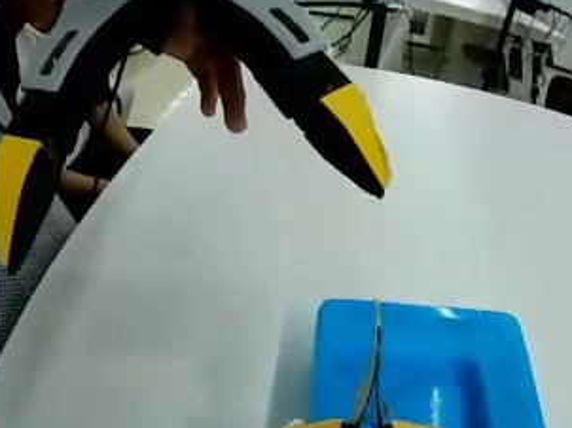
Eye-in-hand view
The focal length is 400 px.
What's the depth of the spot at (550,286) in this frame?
The spot at (550,286) sits about 29.2 centimetres away.
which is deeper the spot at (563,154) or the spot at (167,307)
The spot at (563,154), it's more distant.
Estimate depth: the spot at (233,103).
It's 22.6 centimetres away.
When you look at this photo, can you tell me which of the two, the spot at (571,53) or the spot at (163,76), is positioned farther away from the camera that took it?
I think the spot at (571,53).
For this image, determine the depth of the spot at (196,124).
I'd say 48.7 centimetres.
